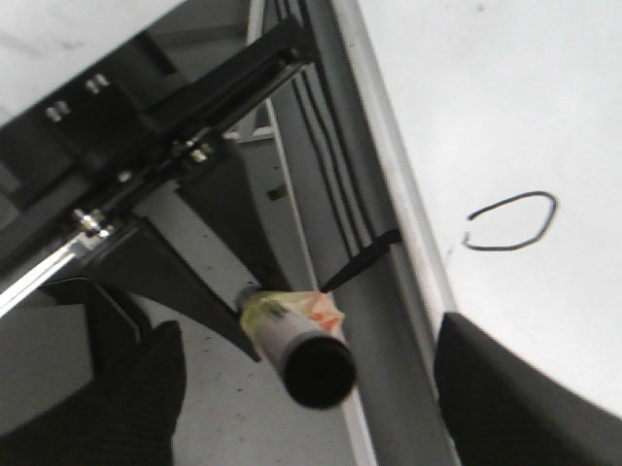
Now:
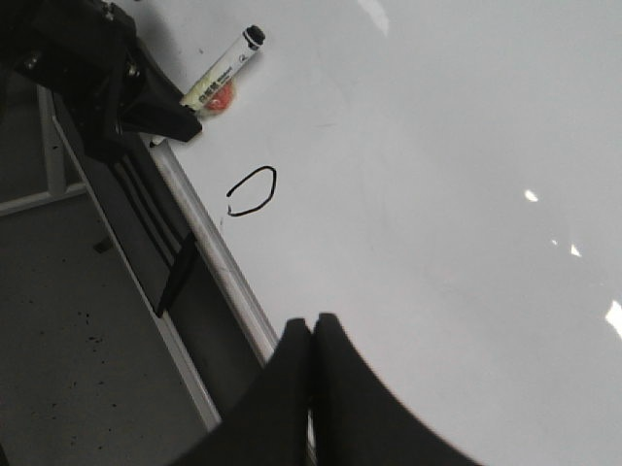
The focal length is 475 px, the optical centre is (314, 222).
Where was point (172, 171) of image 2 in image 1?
[397, 168]
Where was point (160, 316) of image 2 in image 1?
[325, 292]
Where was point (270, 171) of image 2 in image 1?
[546, 200]
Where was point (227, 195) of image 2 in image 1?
[469, 218]
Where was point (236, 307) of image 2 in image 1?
hidden
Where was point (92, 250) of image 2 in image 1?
[264, 196]
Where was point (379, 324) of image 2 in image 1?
out of view
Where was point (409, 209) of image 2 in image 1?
out of view
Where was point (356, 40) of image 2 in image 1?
out of view
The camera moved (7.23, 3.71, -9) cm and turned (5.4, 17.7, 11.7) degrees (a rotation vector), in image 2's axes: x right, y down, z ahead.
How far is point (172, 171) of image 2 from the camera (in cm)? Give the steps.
Match in image 1: (397, 168)
Lens distortion: small
Without the rotation = (397, 168) rotated by (-5.4, -17.7, -11.7) degrees = (242, 213)
Shift in x = 242 - 172 = 70 px
Pixels from centre = 242 - 314 = -72 px
Depth = (focal length * move right - pixels from centre * move ahead) / shift = (475 * 7.23 - (-72) * (-9)) / 70 = (3434.25 - 648) / 70 = 2786.25 / 70 = 39.8 cm
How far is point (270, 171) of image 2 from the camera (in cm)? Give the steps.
Match in image 1: (546, 200)
Lens distortion: small
Without the rotation = (546, 200) rotated by (-5.4, -17.7, -11.7) degrees = (380, 217)
Shift in x = 380 - 270 = 110 px
Pixels from centre = 380 - 314 = 66 px
Depth = (focal length * move right - pixels from centre * move ahead) / shift = (475 * 7.23 - 66 * (-9)) / 110 = (3434.25 - (-594)) / 110 = 4028.25 / 110 = 36.6 cm
